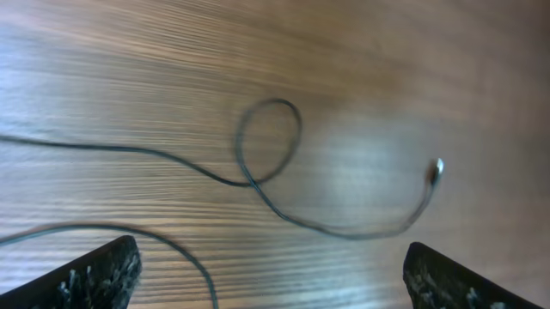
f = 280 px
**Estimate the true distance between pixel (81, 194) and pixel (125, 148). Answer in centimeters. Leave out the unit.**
4.9

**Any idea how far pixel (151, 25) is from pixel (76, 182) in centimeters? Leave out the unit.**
14.1

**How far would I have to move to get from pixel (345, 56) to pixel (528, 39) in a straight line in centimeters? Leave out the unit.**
38.0

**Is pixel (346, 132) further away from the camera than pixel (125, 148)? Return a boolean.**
true

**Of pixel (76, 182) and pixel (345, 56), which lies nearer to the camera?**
pixel (76, 182)

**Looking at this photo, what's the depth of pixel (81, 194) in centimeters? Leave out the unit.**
21.8

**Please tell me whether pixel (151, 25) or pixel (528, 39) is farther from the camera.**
pixel (528, 39)

